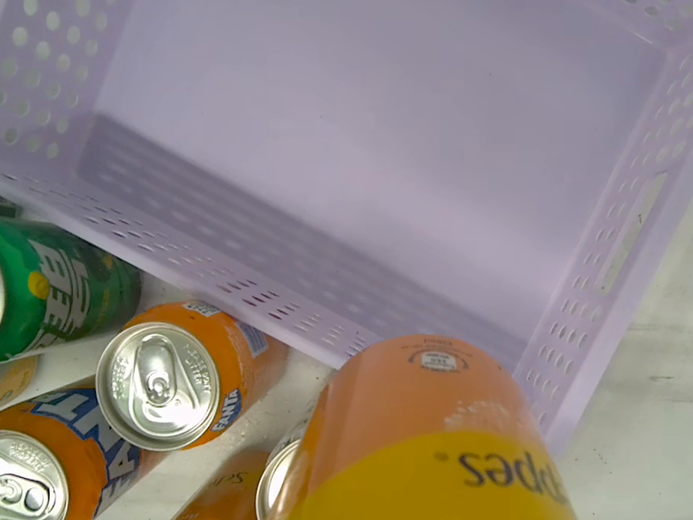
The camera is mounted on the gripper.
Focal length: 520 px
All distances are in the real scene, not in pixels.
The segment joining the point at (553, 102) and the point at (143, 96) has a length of 25.6 centimeters.
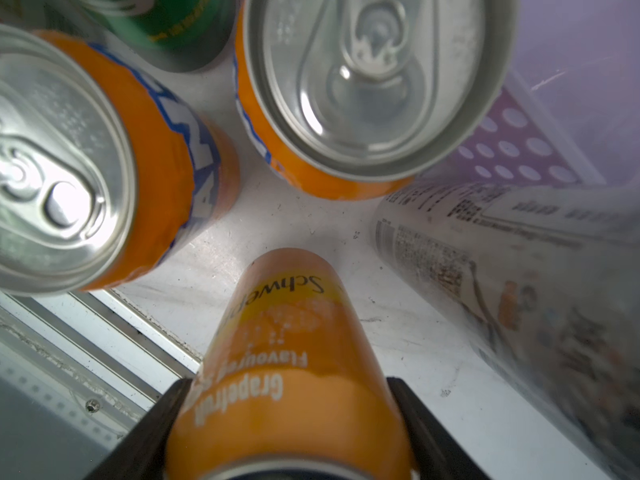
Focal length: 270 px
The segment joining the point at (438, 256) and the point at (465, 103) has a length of 5.2 centimeters.
